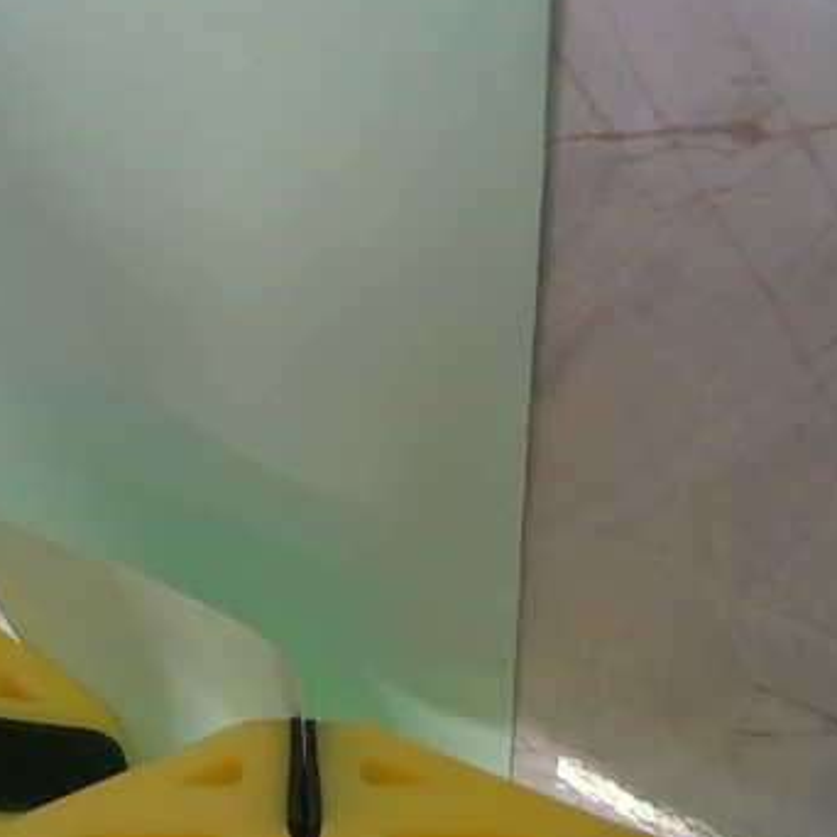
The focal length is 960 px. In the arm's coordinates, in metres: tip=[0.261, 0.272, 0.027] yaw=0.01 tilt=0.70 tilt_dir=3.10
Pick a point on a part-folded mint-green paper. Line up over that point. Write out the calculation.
Part-folded mint-green paper: pixel (221, 55)
Going straight down, the gripper lands at: (409, 674)
Offset right in the image ≈ -0.023 m
Offset up in the image ≈ 0.063 m
Image right, in the arm's axes = (cos(yaw), sin(yaw)) = (cos(0.01), sin(0.01)) = (1.000, 0.010)
Image up, in the arm's axes = (-sin(yaw), cos(yaw)) = (-0.010, 1.000)
Move = offset right × image right + offset up × image up = -0.023 × (1.000, 0.010) + 0.063 × (-0.010, 1.000) = (-0.024, 0.063) m
New position = tip + move = (0.261, 0.272) + (-0.024, 0.063) = (0.237, 0.335) m
Length of the move = √((-0.024)² + 0.063²) = 0.067 m
Lined up to begin with (within 0.02 m)? 0.067 ≥ 0.02, so no
